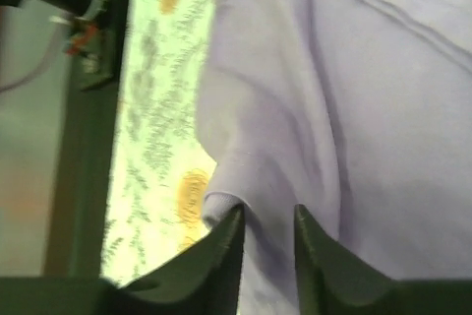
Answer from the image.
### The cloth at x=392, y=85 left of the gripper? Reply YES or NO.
NO.

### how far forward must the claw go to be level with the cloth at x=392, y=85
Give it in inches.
2.5

